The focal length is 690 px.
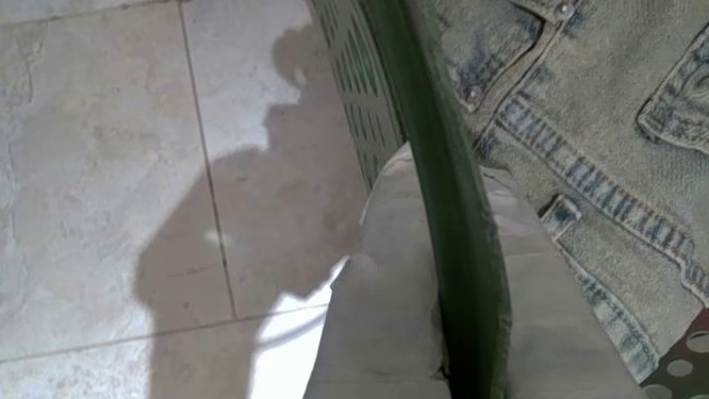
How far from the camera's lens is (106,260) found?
2.473ft

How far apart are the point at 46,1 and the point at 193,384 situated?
452 mm

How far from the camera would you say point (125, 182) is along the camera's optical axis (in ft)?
2.48

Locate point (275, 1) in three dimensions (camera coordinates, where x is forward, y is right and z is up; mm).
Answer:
(760, -87, 215)

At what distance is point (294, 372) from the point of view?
72.7 centimetres

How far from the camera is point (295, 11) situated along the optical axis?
2.480 ft

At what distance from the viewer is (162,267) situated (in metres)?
0.75

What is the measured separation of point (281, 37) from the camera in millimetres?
756

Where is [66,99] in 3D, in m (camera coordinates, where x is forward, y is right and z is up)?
(0.770, -0.316, 0.109)

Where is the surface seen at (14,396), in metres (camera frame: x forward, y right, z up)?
(0.755, -0.370, -0.214)

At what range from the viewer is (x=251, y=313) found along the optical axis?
73.7 cm

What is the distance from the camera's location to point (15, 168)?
0.77m

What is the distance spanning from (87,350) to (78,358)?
0.044 feet

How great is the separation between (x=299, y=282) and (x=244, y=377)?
11.7 cm

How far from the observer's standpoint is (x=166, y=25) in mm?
768

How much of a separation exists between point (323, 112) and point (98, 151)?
9.79 inches

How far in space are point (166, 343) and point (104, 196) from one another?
173 millimetres
